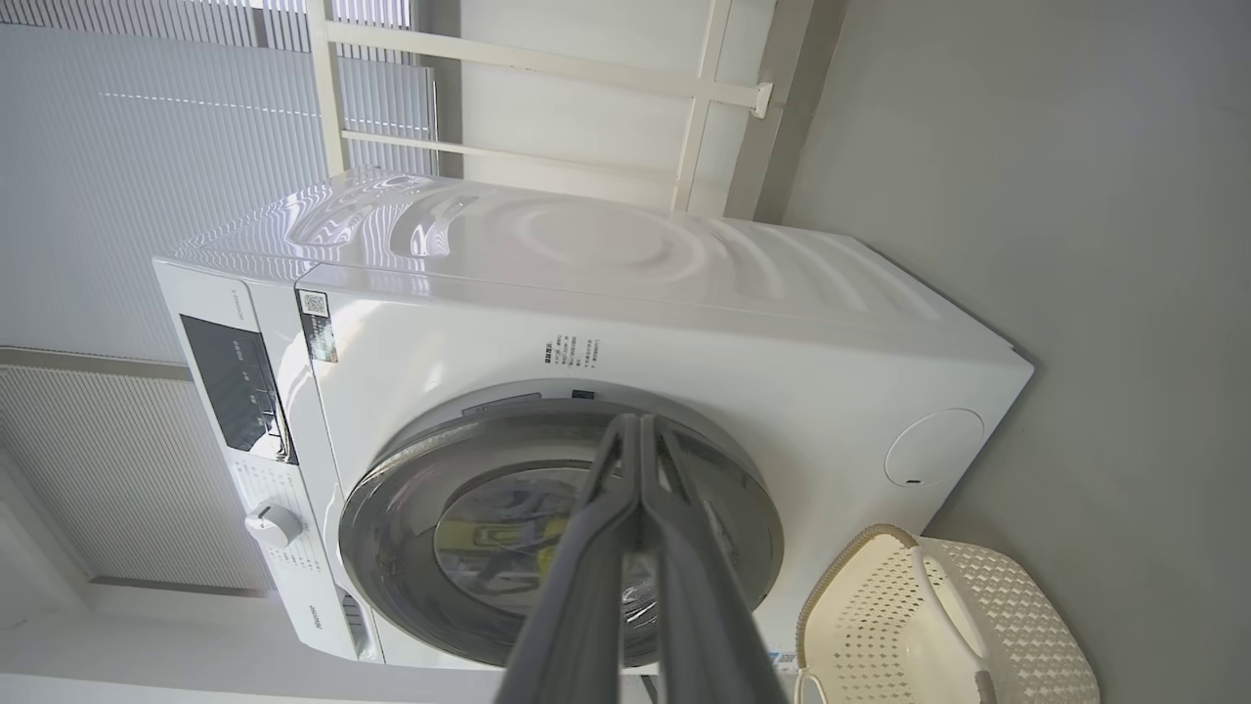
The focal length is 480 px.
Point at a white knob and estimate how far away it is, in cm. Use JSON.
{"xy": [275, 524], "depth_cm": 48.4}
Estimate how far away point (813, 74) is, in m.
0.899
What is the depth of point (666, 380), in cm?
41.0
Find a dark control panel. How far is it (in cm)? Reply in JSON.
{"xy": [234, 387], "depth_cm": 41.0}
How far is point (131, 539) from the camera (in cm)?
167.0
